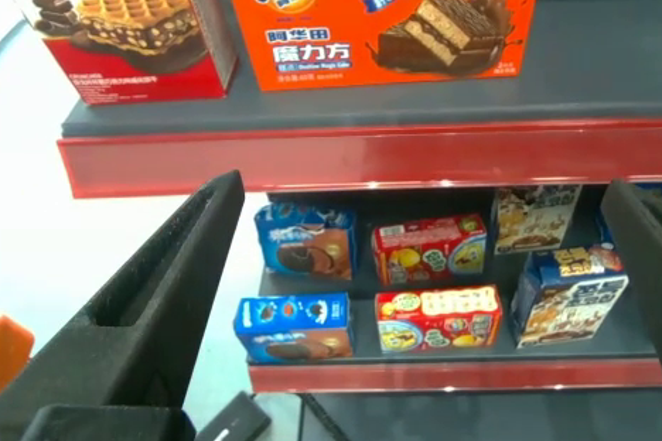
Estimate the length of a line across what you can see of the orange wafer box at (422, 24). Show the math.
Actual span ≈ 16.4 cm
Edge pixels: (241, 24), (531, 24)
Span in pixels = 531 − 241 = 290 px
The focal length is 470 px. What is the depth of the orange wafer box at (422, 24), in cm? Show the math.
Depth = focal length × actual span / span in pixels = 470 × 16.4 / 290 = 26.6 cm
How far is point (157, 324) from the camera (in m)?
0.083
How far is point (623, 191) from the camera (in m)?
0.120
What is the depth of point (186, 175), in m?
0.289
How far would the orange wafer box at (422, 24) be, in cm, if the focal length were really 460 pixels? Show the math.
Depth = focal length × actual span / span in pixels = 460 × 16.4 / 290 = 26.0 cm
